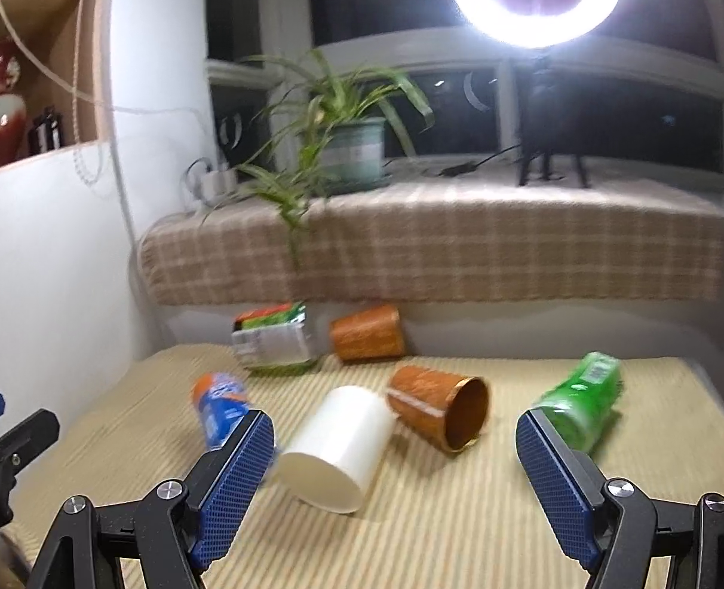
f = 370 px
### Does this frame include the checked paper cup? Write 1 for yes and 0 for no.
0

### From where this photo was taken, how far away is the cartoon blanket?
No cartoon blanket in this image.

### For this image, determine the depth of the surface at x=666, y=208.
~33.0 cm.

### Can you tell how far the striped tablecloth @ x=432, y=575 is from the camera?
~20.1 cm.

### What's the z-distance of the surface at x=620, y=469 from the camera?
~24.0 cm.

